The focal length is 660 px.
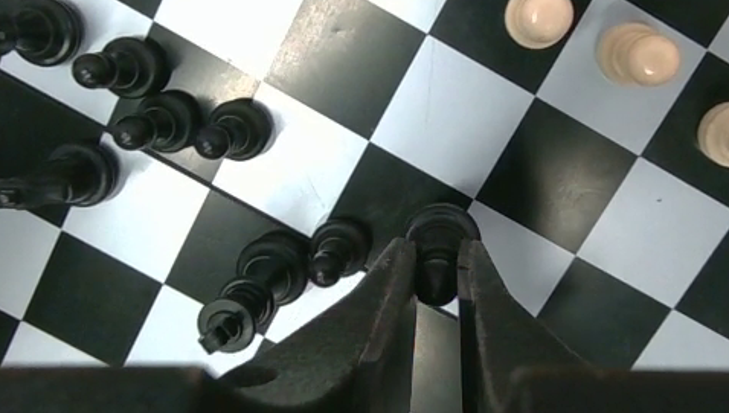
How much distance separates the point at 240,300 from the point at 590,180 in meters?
0.091

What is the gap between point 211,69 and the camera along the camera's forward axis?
176 millimetres

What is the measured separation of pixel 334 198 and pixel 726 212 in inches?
4.11

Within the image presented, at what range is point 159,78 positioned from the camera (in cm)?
17.5

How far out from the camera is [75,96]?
7.26 inches

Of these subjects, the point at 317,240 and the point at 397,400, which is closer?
the point at 397,400

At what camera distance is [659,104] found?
157 mm

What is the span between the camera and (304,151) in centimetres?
17.7

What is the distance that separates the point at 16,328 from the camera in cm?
20.7

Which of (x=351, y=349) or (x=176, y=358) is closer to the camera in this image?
(x=351, y=349)

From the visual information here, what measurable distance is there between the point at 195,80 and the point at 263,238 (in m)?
0.045

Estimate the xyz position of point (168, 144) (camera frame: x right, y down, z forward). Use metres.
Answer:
(-0.049, -0.016, 0.175)

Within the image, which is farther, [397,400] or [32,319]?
[32,319]

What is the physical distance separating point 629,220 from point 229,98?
11.0 cm

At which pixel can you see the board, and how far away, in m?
(336,43), 0.168 m

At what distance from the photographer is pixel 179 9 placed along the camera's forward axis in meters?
0.173

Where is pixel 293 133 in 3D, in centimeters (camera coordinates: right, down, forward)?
(-1.8, -1.9, 17.6)

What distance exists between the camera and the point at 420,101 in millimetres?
168
